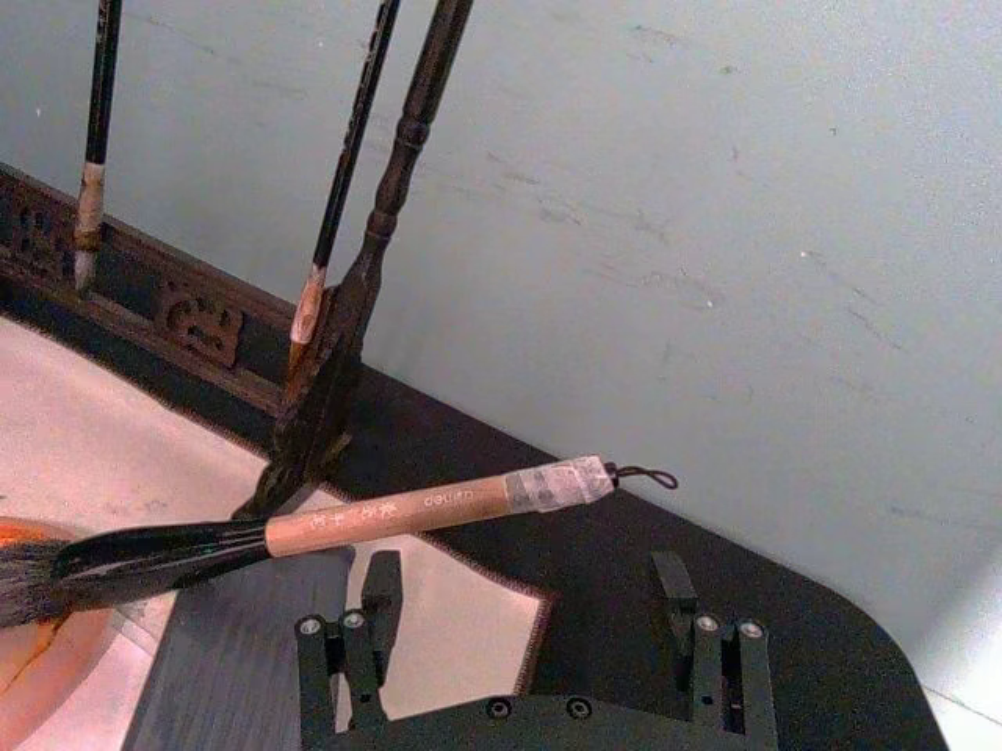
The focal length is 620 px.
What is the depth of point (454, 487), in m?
0.203
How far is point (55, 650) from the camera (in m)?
0.214
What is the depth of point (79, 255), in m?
0.301
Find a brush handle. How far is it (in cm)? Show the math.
Location: (558, 485)
Edge pixels: (266, 543), (608, 475)
Size in the image = √((608 − 266)² + (543 − 475)²) = 349 px
Physical size ≈ 11.4 cm
Depth = focal length × physical size / size in the image = 620 × 11.4 / 349 = 20.3 cm
